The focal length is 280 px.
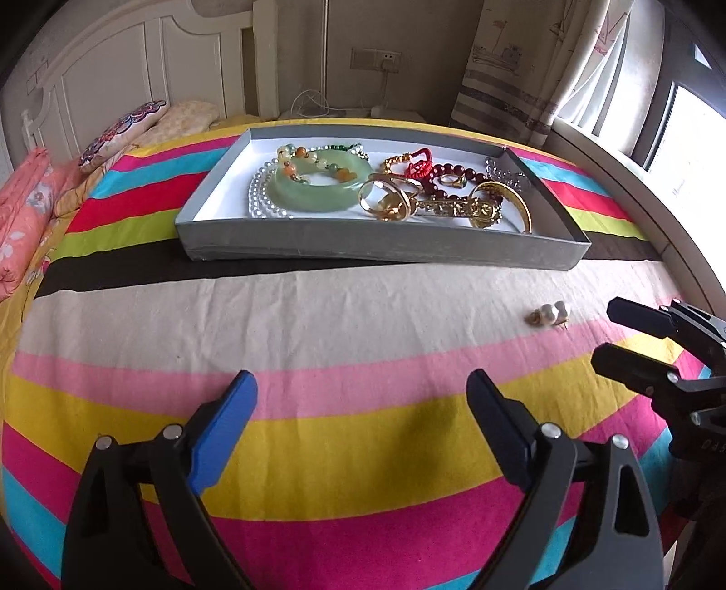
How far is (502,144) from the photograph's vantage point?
35.8 cm

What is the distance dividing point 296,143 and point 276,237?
16.4 centimetres

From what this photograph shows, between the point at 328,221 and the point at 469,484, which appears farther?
the point at 328,221

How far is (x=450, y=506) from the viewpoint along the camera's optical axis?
89 mm

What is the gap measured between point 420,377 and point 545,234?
7.26 inches

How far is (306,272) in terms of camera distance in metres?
0.160

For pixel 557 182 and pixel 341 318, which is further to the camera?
pixel 557 182

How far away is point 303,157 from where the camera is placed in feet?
0.675

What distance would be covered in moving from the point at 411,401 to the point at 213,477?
0.087 metres

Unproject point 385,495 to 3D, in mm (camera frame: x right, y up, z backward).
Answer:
(10, -80, -93)

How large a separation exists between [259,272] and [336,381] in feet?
0.262

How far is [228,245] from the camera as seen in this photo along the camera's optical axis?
0.150 meters

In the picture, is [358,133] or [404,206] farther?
[358,133]

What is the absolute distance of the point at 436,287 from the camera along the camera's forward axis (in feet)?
0.523

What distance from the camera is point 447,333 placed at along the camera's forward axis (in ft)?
0.465

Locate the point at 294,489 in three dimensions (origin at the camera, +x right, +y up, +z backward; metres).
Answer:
(-0.027, -0.077, -0.091)

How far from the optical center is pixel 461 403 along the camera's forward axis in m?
0.119
